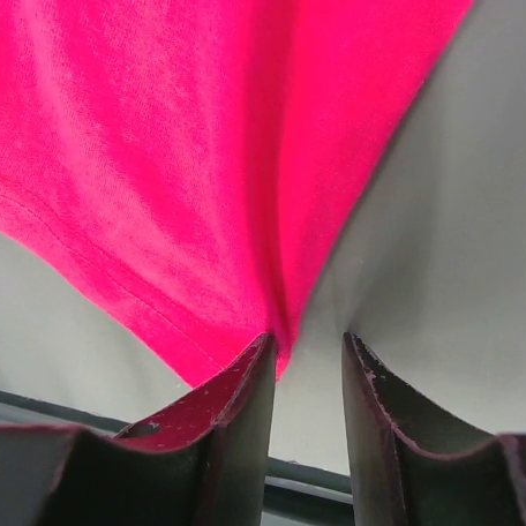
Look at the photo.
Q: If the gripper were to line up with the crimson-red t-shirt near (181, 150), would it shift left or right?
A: left
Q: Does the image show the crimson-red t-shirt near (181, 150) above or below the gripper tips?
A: above
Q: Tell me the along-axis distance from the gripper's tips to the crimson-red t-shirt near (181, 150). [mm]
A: 28
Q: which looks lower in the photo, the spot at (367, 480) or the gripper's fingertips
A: the spot at (367, 480)
